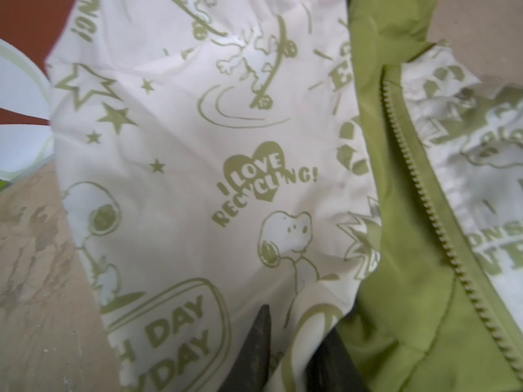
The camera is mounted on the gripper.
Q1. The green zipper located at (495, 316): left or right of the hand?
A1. right

